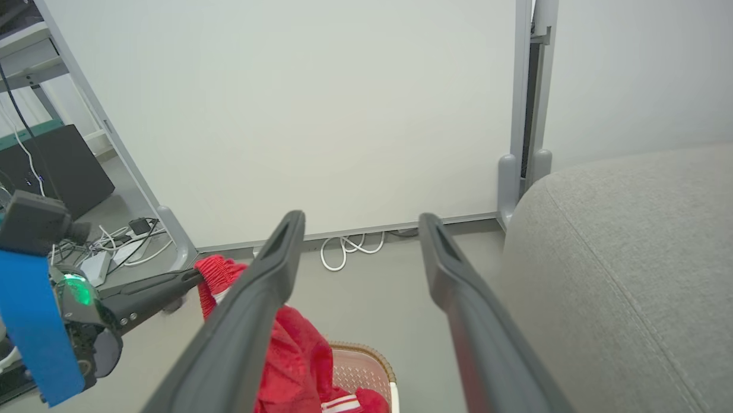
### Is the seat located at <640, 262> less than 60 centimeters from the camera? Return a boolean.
true

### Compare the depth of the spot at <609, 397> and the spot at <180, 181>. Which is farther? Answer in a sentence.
Depth comparison of the spot at <609, 397> and the spot at <180, 181>: the farther is the spot at <180, 181>.

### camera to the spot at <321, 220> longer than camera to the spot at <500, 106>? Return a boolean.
true

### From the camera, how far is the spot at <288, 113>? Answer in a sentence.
The range from the camera to the spot at <288, 113> is 66.1 centimeters.

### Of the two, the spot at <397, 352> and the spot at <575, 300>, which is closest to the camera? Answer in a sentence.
The spot at <397, 352> and the spot at <575, 300> differ in depth, and the closer of them is the spot at <575, 300>.

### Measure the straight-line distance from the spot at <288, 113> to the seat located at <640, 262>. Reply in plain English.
Straight-line distance, the spot at <288, 113> to the seat located at <640, 262>: 64.7 centimeters.

